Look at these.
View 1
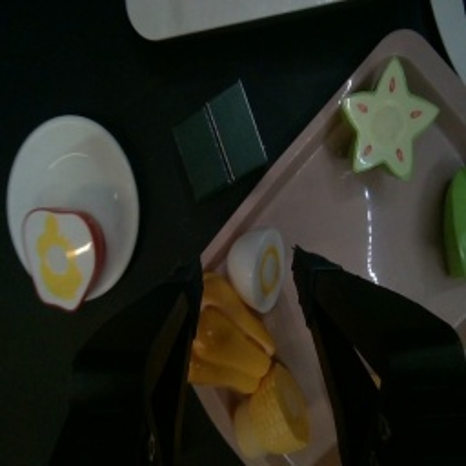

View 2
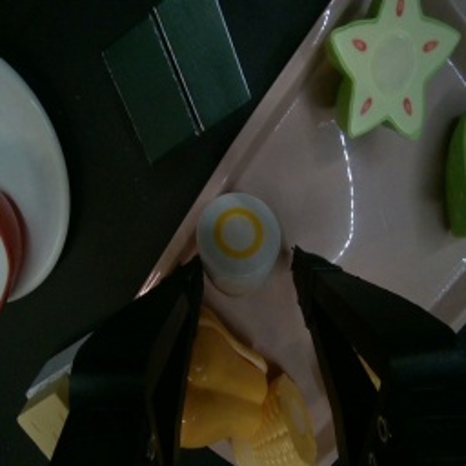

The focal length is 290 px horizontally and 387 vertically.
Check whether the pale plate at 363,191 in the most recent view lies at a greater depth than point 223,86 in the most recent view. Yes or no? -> yes
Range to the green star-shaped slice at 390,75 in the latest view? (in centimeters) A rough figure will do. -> about 11 centimeters
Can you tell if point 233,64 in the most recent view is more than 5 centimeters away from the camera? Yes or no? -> yes
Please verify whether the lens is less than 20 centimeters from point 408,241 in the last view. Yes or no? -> yes
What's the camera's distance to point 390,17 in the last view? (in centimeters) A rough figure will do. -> about 11 centimeters
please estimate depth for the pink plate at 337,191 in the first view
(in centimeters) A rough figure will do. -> about 21 centimeters
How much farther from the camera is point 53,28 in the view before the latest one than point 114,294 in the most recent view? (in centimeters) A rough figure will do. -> 6 centimeters
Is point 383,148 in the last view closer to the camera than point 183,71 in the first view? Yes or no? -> yes
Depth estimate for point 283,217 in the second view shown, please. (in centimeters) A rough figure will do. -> about 16 centimeters
